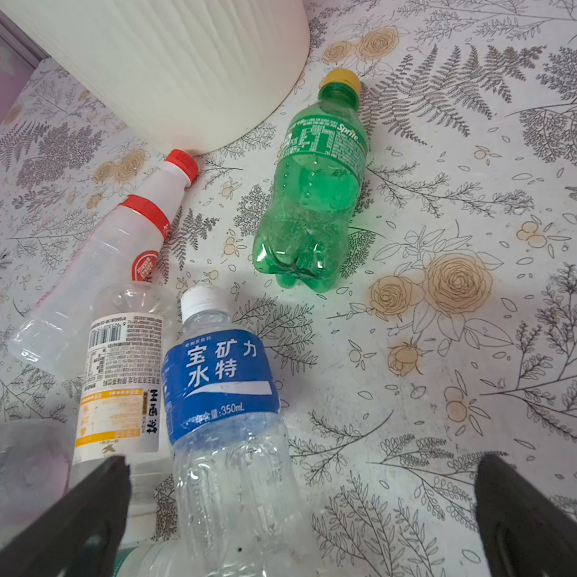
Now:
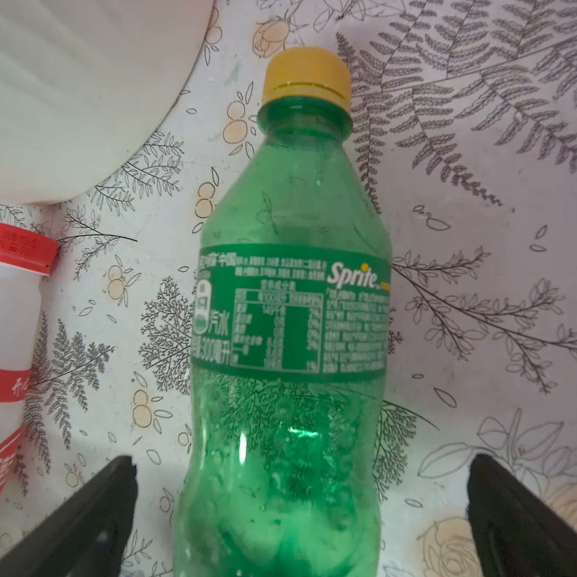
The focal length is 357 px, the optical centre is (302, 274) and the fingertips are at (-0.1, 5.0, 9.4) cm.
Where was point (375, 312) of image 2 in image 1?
[355, 150]
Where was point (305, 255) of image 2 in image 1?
[329, 118]
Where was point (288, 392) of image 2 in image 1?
[316, 159]
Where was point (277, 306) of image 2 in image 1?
[317, 132]
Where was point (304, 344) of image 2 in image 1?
[325, 145]
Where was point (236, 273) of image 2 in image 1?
[303, 124]
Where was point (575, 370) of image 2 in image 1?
[452, 207]
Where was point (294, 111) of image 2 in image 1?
[334, 89]
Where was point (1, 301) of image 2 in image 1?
[170, 184]
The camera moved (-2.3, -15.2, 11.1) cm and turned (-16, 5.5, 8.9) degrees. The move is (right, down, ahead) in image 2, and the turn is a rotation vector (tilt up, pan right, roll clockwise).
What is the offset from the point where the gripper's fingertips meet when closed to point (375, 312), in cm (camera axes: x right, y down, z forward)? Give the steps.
Match in image 1: (355, 150)
Lens distortion: small, but non-square pixels can throw off triangulation
Estimated depth ≈ 9.7 cm
Right of the camera = (x - centre x) · depth / focal length = (375 - 302) · 9.7 / 357 = 2.0 cm
Down from the camera = (y - centre y) · depth / focal length = (312 - 274) · 9.7 / 357 = 1.0 cm
From the fingertips = (right, down, depth) - fingertips = (2.0, 1.0, 9.7) - (-0.1, 5.0, 9.4) = (2.1, -4.0, 0.3) cm
Between the fingers? no
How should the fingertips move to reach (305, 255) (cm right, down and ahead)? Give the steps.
Match in image 1: (329, 118)
Lens distortion: small, but non-square pixels can throw off triangulation
Estimated depth ≈ 8.8 cm
Right of the camera = (x - centre x) · depth / focal length = (305 - 302) · 8.8 / 357 = 0.1 cm
Down from the camera = (y - centre y) · depth / focal length = (255 - 274) · 8.8 / 357 = -0.5 cm
From the fingertips = (right, down, depth) - fingertips = (0.1, -0.5, 8.8) - (-0.1, 5.0, 9.4) = (0.2, -5.5, -0.6) cm
Between the fingers? no
